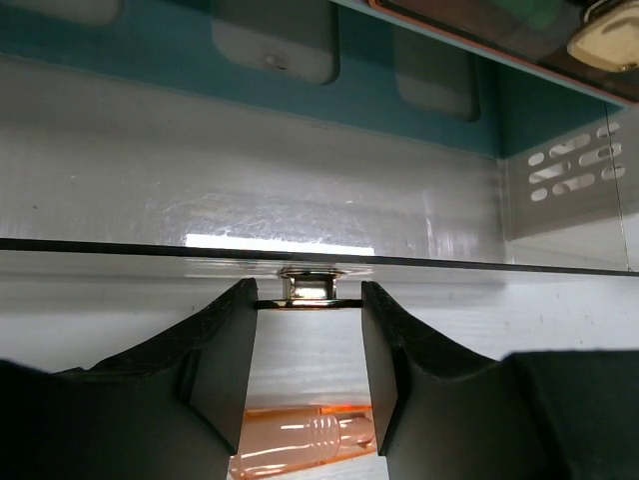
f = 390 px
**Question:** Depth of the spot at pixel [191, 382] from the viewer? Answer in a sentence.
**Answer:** The estimated depth of the spot at pixel [191, 382] from the camera is 75 millimeters.

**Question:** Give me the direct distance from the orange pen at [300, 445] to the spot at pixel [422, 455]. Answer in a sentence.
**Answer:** A straight line from the orange pen at [300, 445] to the spot at pixel [422, 455] would be 114 millimeters long.

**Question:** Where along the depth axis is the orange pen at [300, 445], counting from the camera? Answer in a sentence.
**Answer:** The orange pen at [300, 445] appears at a camera distance of 165 millimeters.

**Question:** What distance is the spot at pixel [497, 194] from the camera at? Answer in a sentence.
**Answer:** The photo places the spot at pixel [497, 194] at a depth of 266 millimeters.

